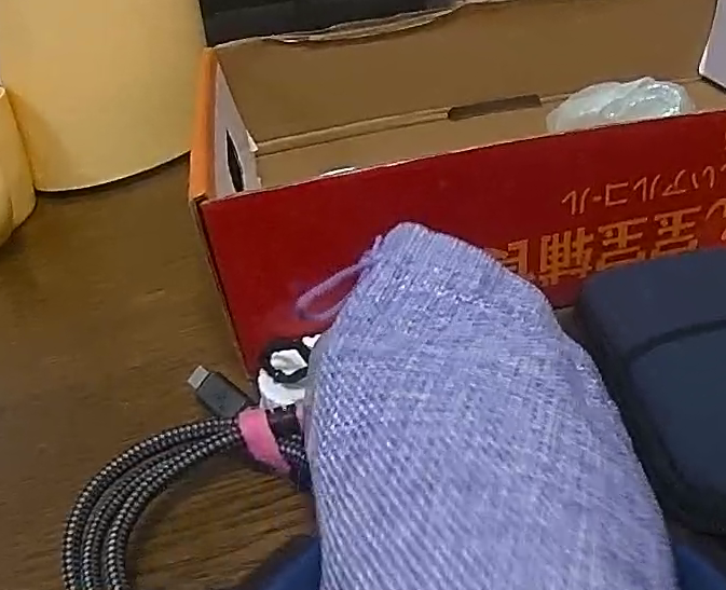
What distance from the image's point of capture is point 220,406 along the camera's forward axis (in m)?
0.26

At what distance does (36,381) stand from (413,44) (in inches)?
11.07

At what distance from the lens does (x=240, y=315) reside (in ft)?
0.89

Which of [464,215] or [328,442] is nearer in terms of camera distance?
[328,442]

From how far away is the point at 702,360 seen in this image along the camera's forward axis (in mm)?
187

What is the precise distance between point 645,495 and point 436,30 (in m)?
0.36

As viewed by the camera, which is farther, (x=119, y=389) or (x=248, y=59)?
(x=248, y=59)

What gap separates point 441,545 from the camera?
13.1 centimetres

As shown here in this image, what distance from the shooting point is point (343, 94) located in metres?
0.47

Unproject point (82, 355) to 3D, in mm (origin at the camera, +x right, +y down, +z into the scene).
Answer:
(-117, 23, 320)

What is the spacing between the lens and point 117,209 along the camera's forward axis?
17.53 inches

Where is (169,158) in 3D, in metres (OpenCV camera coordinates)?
(-0.120, -0.084, 0.484)

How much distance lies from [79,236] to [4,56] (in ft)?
0.43

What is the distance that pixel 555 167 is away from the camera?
258mm

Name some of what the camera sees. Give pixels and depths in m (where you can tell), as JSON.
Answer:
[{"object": "purple woven pouch", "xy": [466, 474], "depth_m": 0.142}, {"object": "open red cardboard box", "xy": [509, 236]}, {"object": "braided cable", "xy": [153, 484]}]

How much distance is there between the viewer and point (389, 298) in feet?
0.61

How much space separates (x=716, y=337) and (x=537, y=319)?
51 mm

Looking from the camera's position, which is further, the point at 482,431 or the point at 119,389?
the point at 119,389
